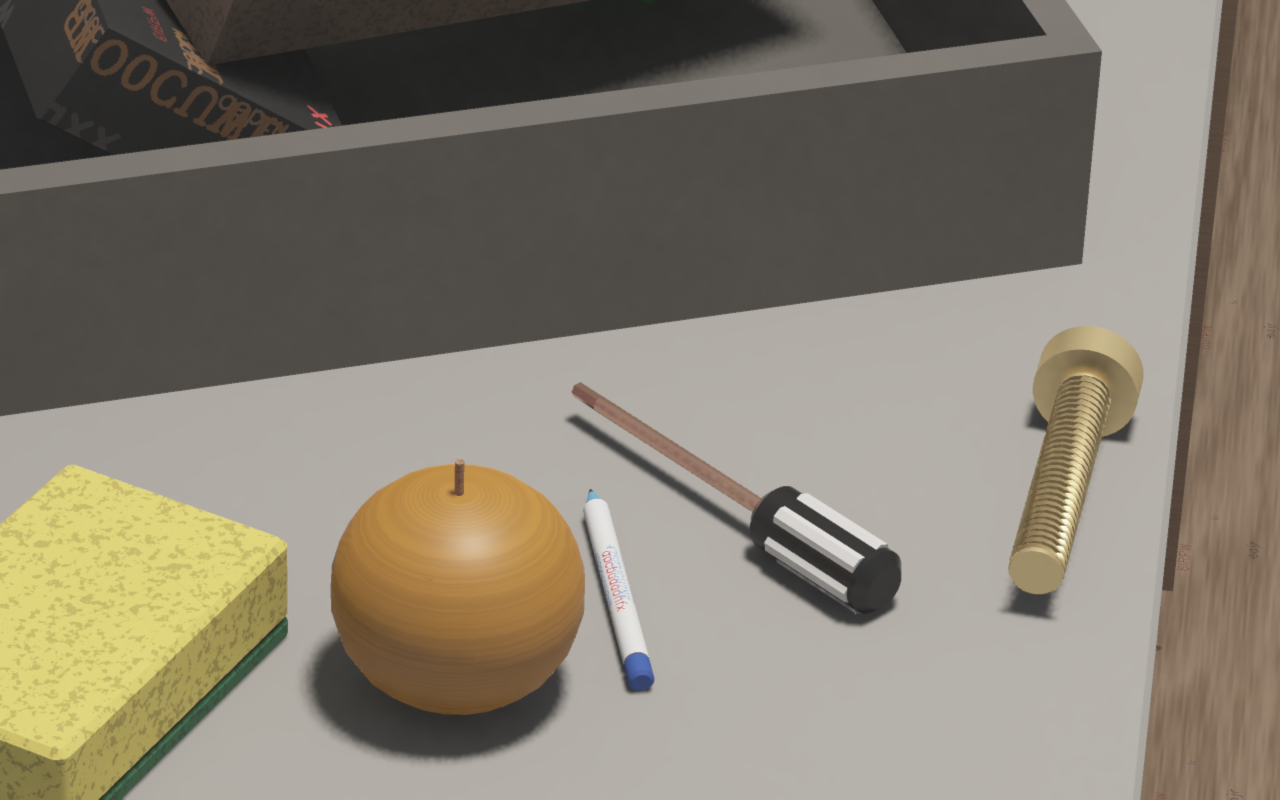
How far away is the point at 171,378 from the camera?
4.899 ft

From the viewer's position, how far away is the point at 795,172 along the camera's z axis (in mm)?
1517

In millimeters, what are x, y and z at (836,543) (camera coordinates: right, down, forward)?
(54, 39, 1411)

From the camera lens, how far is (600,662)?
139.6cm

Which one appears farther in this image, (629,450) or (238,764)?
(629,450)

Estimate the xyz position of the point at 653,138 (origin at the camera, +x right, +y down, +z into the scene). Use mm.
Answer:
(4, -76, 1495)

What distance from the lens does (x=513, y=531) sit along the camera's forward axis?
1345mm

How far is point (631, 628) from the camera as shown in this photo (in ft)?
4.58

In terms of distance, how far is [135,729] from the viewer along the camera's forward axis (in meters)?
1.33

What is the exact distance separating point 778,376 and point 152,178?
0.20 m

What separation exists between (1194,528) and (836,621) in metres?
1.46

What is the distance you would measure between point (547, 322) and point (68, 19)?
0.17m

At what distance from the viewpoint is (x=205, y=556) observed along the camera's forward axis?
1376 millimetres

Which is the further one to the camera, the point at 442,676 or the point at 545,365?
the point at 545,365

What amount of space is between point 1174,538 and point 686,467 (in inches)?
53.46

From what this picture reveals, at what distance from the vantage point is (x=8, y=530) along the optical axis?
1.38m

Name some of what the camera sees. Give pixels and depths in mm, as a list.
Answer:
- screwdriver (787, 524): 1420 mm
- bolt (1077, 414): 1461 mm

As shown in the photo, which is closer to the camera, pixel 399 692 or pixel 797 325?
pixel 399 692
